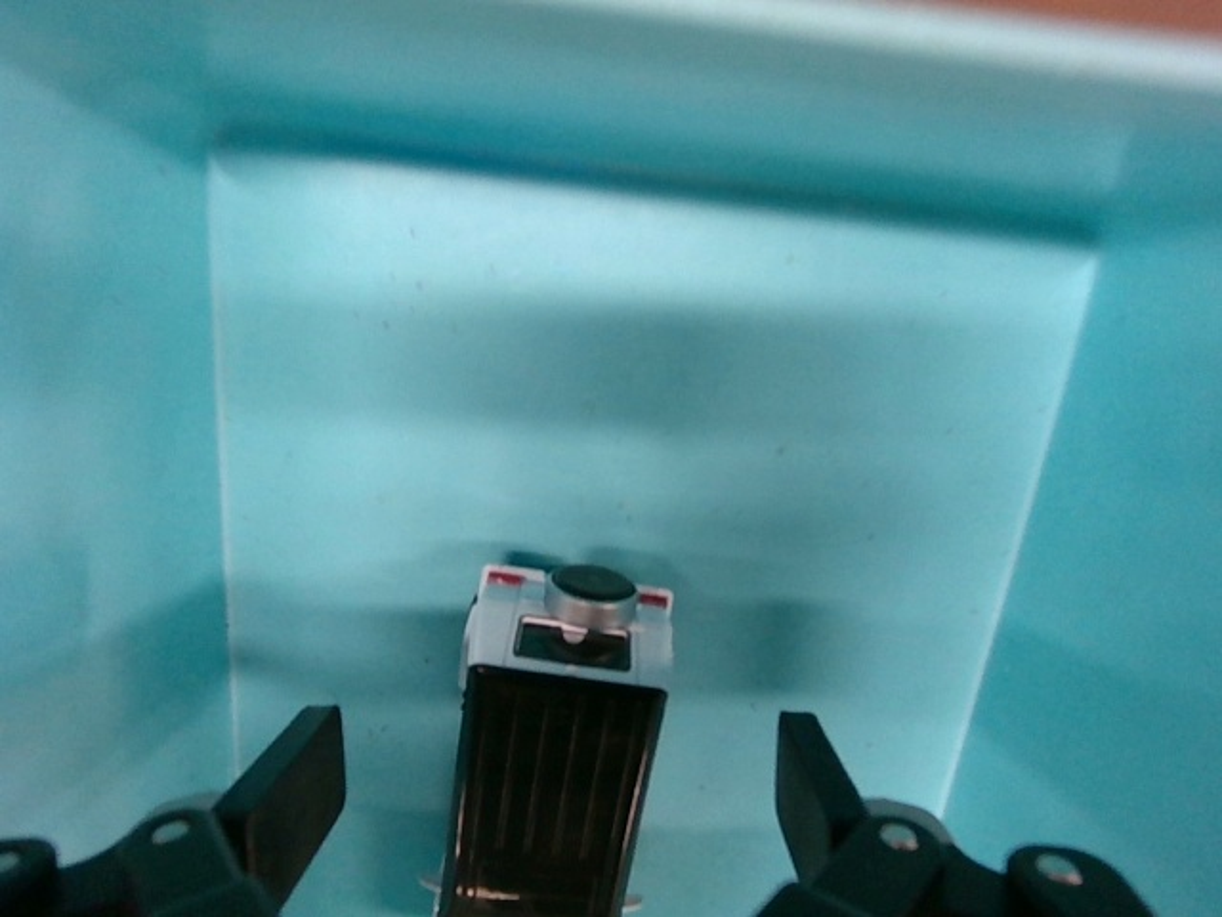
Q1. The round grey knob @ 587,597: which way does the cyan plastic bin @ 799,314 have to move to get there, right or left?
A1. left

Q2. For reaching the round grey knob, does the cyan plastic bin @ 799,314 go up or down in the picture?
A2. down

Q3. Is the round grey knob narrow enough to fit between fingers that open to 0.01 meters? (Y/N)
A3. N

